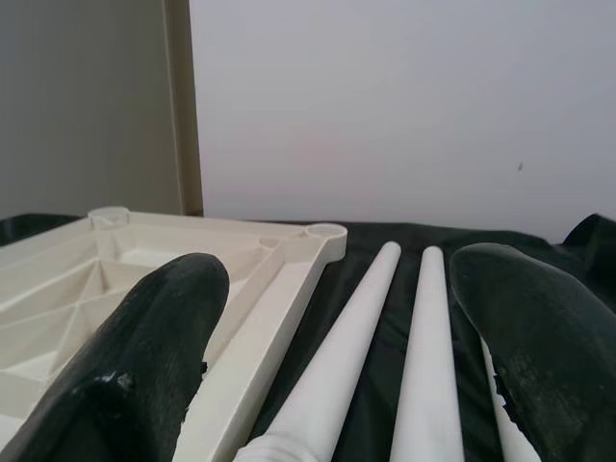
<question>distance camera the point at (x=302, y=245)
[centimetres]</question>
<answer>45 cm.</answer>
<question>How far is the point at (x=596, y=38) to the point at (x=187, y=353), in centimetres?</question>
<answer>approx 65 cm</answer>
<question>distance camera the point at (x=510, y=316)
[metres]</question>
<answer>About 0.08 m.</answer>
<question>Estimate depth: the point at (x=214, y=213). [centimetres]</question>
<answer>It's about 68 cm away.</answer>
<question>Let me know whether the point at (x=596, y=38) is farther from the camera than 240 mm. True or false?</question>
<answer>true</answer>
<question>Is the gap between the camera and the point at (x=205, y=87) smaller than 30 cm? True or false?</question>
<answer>false</answer>
